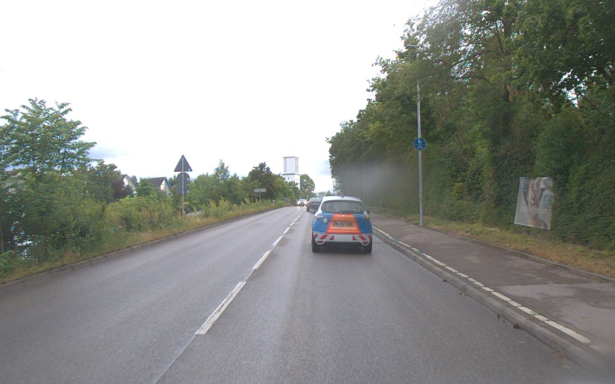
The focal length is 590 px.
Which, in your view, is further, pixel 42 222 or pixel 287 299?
pixel 42 222

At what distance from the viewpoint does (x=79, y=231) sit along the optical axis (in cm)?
1590

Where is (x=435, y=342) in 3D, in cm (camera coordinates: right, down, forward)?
(137, 155, 632)

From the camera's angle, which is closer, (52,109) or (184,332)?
(184,332)

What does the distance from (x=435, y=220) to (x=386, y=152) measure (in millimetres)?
20760

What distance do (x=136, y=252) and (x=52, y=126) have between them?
13.2 feet

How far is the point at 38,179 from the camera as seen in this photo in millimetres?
15221

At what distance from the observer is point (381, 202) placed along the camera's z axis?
188 feet

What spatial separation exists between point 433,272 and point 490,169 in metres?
10.3

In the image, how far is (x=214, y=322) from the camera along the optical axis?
742 cm

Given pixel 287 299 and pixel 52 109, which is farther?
pixel 52 109

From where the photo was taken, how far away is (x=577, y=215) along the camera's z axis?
15108mm

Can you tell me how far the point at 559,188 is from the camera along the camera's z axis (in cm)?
1607

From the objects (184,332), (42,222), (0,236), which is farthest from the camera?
(42,222)

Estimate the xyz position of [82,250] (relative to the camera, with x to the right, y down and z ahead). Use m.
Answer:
(-5.40, 1.34, 14.49)

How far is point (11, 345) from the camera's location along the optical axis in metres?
6.41

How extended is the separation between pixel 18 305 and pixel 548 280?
27.5ft

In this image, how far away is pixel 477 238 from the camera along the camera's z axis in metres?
18.9

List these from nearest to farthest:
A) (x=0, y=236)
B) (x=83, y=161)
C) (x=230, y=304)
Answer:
(x=230, y=304)
(x=0, y=236)
(x=83, y=161)

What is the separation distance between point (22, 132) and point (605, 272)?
11.9 m

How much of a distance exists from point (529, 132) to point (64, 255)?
1525 centimetres

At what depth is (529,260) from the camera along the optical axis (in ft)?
42.7

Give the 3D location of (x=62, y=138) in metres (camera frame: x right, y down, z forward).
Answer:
(-5.91, -1.23, 14.60)
